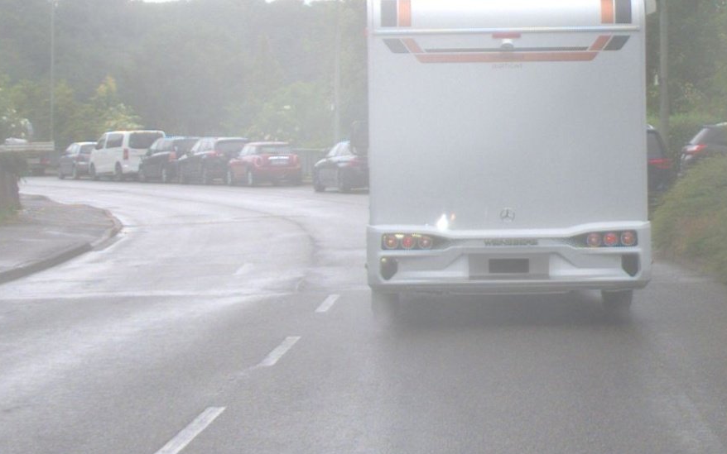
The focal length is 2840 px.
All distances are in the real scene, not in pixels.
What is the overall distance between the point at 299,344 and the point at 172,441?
6.66 metres

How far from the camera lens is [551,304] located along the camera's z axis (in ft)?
71.3

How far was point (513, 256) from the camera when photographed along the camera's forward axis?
71.1 feet

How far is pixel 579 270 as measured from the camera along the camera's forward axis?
21726 millimetres

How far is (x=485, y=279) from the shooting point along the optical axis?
2174 cm

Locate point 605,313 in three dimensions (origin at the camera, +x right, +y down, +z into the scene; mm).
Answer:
(1861, 667, 21789)

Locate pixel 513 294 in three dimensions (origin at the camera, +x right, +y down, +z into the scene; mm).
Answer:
(1157, 521, 21820)

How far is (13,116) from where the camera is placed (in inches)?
2053

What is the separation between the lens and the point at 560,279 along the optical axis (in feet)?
71.2

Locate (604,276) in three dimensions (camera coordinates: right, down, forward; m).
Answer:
(1.85, 0.38, 21.73)

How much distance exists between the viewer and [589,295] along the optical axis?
2180 centimetres

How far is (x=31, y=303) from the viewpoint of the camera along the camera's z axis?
89.1 feet

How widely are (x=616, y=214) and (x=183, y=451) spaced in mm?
8694

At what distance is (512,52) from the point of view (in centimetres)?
2175
